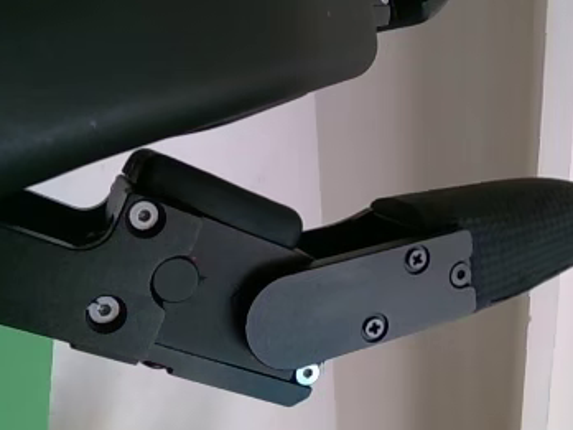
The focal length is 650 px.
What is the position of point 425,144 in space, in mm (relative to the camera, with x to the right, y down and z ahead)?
(95, -48, 435)

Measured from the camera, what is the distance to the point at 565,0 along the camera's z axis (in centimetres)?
35.7

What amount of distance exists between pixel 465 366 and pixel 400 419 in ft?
0.227

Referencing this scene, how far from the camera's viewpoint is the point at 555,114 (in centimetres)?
37.7

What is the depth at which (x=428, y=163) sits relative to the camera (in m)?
0.438

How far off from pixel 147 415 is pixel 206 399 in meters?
0.043

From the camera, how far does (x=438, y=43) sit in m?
0.413

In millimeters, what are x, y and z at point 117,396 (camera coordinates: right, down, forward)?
(-55, 60, 215)

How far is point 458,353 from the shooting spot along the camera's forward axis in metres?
0.468

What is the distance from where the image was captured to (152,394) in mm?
235

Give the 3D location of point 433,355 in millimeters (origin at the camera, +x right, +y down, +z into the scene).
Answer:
(109, 104, 474)

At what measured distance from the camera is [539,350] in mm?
409

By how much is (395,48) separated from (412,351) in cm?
21.9

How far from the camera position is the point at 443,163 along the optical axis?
0.435 metres

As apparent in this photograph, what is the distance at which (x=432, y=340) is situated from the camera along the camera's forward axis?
0.471 m

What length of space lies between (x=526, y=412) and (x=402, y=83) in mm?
235

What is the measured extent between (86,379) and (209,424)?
87 millimetres
